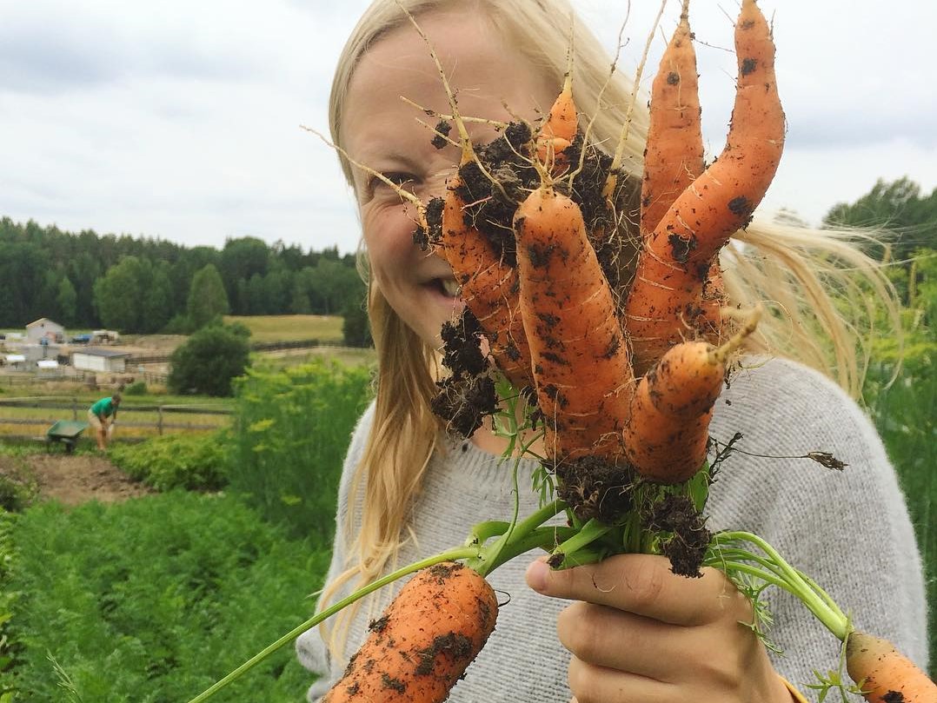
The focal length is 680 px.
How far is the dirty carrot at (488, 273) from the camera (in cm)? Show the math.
Endpoints: (452, 176), (531, 384)
True span ≈ 30.0 cm
Span in pixels = √((531 - 452)² + (384 - 176)²) = 222 px
Depth = focal length · true span / span in pixels = 680 · 30.0 / 222 = 91.9 cm
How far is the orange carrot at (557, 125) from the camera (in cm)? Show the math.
Endpoints: (570, 77), (542, 164)
True span ≈ 12.8 cm
Span in pixels = √((570 - 542)² + (164 - 77)²) = 91 px
Depth = focal length · true span / span in pixels = 680 · 12.8 / 91 = 95.6 cm
